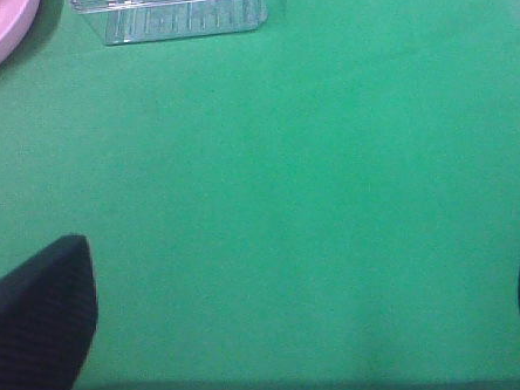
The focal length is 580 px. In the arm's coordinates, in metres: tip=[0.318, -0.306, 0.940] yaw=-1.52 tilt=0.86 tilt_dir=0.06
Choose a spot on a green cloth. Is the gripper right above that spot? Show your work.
Green cloth: at (302, 193)
Where the gripper would land: (291, 367)
Gap right in the picture ≈ 0.008 m
Gap up in the picture ≈ 0.099 m
Picture right, in the arm's axes = (cos(yaw), sin(yaw)) = (cos(-1.52), sin(-1.52)) = (0.051, -0.999)
Picture up, in the arm's axes = (-sin(yaw), cos(yaw)) = (0.999, 0.051)
Move = gap right * picture right + gap up * picture up = 0.008 * (0.051, -0.999) + 0.099 * (0.999, 0.051) = (0.099, -0.003) m
Target = tip + move = (0.318, -0.306) + (0.099, -0.003) = (0.417, -0.309) m
Distance to move = sqrt(0.099^2 + (-0.003)^2) = 0.099 m
Lined up (within 0.02 m)? 0.099 >= 0.02, so no
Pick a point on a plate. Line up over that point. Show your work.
Plate: at (11, 12)
Where the gripper would land: (291, 367)
Gap right in the picture ≈ -0.215 m
Gap up in the picture ≈ 0.259 m
Picture right, in the arm's axes = (cos(yaw), sin(yaw)) = (cos(-1.52), sin(-1.52)) = (0.051, -0.999)
Picture up, in the arm's axes = (-sin(yaw), cos(yaw)) = (0.999, 0.051)
Move = gap right * picture right + gap up * picture up = -0.215 * (0.051, -0.999) + 0.259 * (0.999, 0.051) = (0.248, 0.228) m
Target = tip + move = (0.318, -0.306) + (0.248, 0.228) = (0.566, -0.078) m
Distance to move = sqrt(0.248^2 + 0.228^2) = 0.337 m
Lined up to begin with (within 0.02 m)? 0.337 >= 0.02, so no
